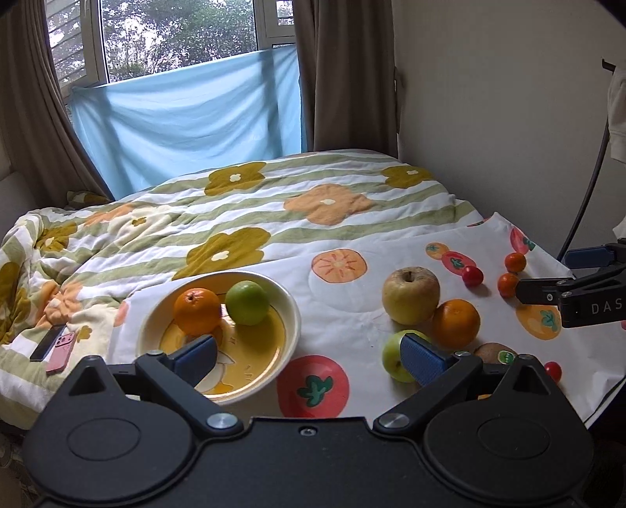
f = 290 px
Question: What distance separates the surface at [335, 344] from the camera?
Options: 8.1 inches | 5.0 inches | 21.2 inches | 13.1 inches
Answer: 13.1 inches

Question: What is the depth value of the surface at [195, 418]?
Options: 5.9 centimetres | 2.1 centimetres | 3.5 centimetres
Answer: 5.9 centimetres

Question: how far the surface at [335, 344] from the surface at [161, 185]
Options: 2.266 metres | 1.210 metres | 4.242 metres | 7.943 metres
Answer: 1.210 metres

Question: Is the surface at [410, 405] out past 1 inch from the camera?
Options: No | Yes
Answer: Yes

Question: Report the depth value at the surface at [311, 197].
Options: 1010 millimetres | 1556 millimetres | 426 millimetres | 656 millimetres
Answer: 1010 millimetres

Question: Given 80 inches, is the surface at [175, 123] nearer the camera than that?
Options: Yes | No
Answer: Yes

